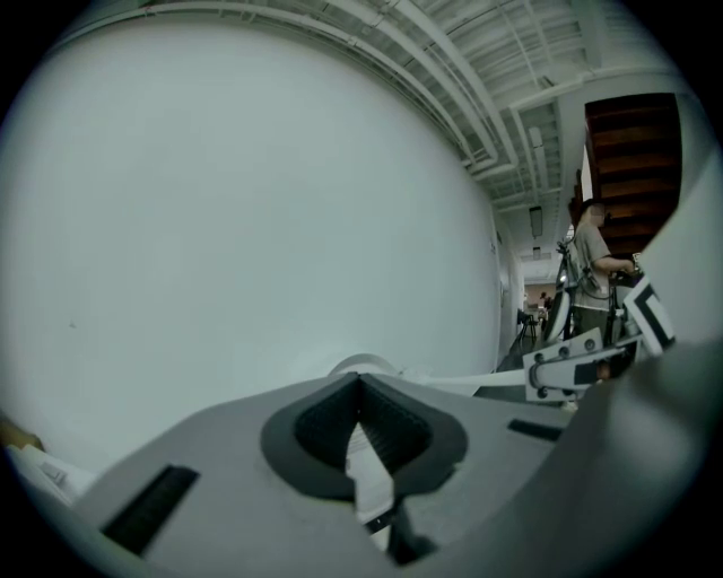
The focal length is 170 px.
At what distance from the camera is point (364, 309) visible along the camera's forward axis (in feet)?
1.691

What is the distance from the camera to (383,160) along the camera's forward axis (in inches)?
24.23

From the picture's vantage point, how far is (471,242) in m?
1.169

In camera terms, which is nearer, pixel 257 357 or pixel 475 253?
pixel 257 357

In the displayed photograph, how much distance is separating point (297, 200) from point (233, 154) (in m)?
0.218

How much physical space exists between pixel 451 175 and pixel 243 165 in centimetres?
136.7

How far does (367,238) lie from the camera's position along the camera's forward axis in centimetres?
53.7

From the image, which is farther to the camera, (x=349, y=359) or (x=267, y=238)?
(x=349, y=359)

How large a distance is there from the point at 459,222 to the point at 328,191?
3.236 feet

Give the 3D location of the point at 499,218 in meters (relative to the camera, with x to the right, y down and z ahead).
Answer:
(2.293, -1.179, 2.216)

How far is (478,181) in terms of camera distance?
5.290 ft

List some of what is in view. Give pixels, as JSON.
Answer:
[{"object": "handle", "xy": [452, 382]}]

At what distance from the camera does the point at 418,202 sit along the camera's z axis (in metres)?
0.737

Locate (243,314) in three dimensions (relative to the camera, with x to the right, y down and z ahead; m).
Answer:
(-0.253, 0.053, 0.327)

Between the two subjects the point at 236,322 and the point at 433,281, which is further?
the point at 433,281

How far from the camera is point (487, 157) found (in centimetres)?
121.3

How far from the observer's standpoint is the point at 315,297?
427mm

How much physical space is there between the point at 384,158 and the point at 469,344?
122.3cm
